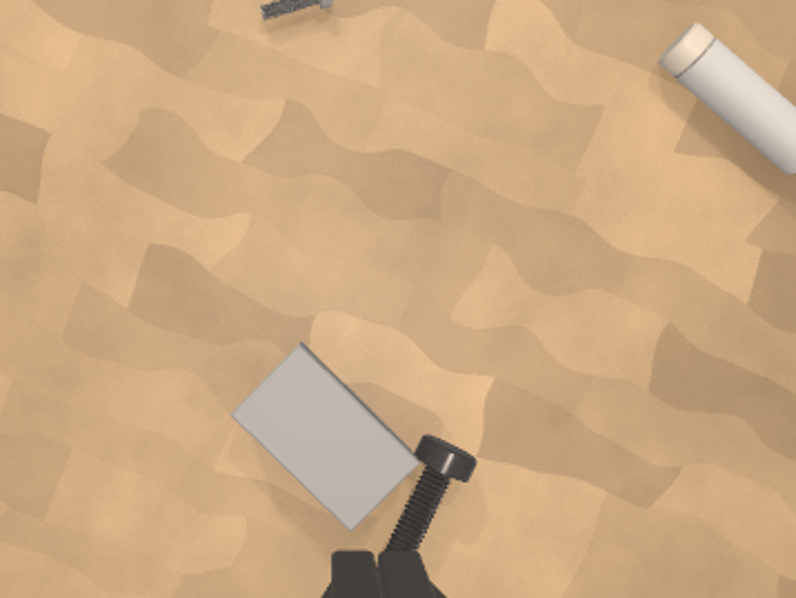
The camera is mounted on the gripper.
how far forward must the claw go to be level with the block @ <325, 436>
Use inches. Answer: 4 inches
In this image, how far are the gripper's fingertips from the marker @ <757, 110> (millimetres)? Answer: 221 millimetres
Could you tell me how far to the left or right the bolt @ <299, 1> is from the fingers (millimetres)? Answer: Left: 20 millimetres
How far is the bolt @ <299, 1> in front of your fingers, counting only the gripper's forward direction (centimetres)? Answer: 12 centimetres
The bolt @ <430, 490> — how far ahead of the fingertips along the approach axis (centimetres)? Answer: 11 centimetres
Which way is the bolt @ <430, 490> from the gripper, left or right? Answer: Right
